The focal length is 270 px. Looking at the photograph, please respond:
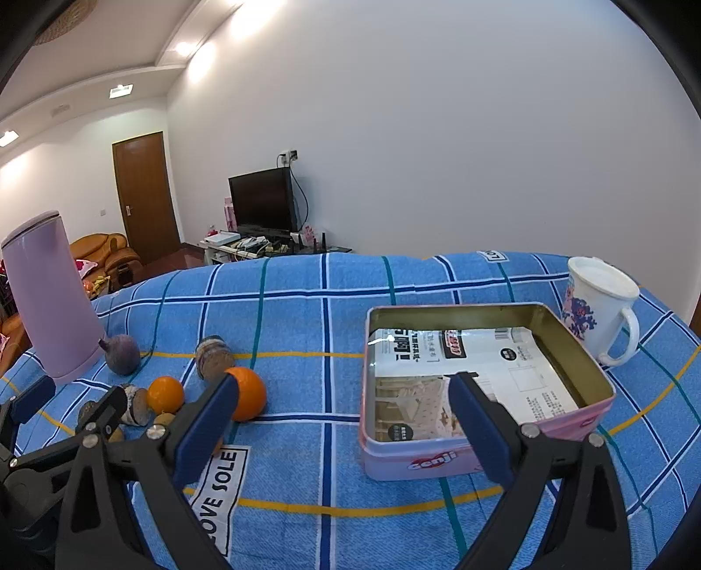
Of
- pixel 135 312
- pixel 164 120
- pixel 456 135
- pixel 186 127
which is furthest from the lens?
pixel 164 120

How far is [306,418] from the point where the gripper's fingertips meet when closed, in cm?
9.4

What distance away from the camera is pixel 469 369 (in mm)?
228

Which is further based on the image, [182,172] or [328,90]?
[182,172]

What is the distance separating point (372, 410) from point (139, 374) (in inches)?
10.54

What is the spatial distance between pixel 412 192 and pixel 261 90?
1.491 m

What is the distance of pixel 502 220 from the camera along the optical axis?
39.47 inches

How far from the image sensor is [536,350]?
23.2 cm

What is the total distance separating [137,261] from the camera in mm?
2531

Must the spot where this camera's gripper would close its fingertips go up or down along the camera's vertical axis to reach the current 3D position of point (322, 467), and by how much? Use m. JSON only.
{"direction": "down", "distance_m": 0.077}

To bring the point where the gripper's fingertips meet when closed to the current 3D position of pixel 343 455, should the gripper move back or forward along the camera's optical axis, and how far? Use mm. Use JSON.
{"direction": "forward", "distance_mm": 39}

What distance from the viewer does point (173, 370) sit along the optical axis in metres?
0.253

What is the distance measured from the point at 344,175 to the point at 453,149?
66.5 cm

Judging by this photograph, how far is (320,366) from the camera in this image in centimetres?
25.3

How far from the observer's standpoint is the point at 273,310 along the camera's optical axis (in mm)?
308

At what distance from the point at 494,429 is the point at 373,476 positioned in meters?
0.113

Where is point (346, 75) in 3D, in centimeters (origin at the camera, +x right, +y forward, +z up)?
(2.2, 112.5, 127.3)

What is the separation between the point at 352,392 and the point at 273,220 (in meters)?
1.770

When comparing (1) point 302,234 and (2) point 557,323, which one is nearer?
(2) point 557,323

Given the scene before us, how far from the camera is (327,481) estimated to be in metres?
0.147

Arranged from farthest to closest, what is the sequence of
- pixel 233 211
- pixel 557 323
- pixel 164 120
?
pixel 164 120 > pixel 233 211 > pixel 557 323

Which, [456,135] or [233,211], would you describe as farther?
[233,211]

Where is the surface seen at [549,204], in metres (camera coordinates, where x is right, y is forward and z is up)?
(0.865, 0.822, 0.402)

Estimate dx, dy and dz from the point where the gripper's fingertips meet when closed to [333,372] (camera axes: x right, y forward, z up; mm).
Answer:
(-9, 117, -30)

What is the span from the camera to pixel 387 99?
3.522 feet

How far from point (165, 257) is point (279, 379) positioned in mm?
4546

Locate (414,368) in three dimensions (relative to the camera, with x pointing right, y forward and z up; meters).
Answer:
(0.067, 0.239, -0.063)
